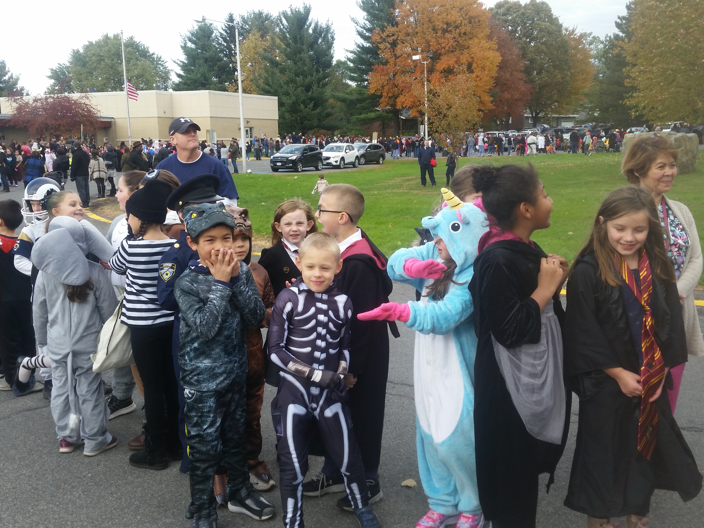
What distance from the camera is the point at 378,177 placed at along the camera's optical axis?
27234 mm

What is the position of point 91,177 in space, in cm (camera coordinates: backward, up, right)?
(-1950, 294, -881)

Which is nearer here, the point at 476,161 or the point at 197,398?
the point at 197,398

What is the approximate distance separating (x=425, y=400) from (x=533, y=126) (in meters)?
76.8

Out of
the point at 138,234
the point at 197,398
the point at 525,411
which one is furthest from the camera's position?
the point at 138,234

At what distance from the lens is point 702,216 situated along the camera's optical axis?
12.4 metres

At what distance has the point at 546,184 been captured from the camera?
21.0 m

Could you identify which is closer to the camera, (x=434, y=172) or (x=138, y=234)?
(x=138, y=234)

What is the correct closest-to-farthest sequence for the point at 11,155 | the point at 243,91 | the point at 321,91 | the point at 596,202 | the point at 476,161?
the point at 596,202 → the point at 11,155 → the point at 476,161 → the point at 321,91 → the point at 243,91

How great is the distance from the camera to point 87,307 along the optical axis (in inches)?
159

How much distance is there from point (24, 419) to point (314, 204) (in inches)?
514

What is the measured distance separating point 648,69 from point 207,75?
5592 cm

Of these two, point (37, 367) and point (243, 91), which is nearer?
point (37, 367)

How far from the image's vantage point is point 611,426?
2.68 meters

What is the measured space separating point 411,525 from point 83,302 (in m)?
2.64

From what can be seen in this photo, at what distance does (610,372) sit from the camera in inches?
104

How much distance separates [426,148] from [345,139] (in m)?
30.3

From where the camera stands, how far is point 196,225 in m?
2.99

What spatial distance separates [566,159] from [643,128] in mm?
22057

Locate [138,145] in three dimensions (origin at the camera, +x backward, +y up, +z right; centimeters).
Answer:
(-1586, 325, -588)

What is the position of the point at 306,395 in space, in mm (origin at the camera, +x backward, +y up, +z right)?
(-2973, -677, -236)

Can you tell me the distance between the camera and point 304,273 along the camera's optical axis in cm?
295

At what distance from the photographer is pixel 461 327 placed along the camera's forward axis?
9.39ft
